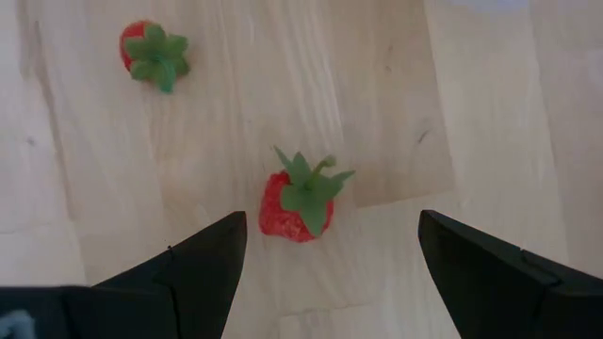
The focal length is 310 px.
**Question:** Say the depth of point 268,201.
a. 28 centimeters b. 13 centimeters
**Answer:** b. 13 centimeters

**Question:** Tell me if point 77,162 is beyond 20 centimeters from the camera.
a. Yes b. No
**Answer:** b. No

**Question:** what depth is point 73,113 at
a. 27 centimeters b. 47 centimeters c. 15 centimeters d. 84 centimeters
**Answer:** c. 15 centimeters

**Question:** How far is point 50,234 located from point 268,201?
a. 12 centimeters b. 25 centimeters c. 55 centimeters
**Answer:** a. 12 centimeters

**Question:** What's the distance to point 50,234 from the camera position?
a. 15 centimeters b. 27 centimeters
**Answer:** a. 15 centimeters

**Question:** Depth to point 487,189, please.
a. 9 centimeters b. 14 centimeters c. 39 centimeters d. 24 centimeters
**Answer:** b. 14 centimeters

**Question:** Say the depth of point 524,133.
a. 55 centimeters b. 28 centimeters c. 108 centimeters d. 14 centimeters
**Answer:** d. 14 centimeters

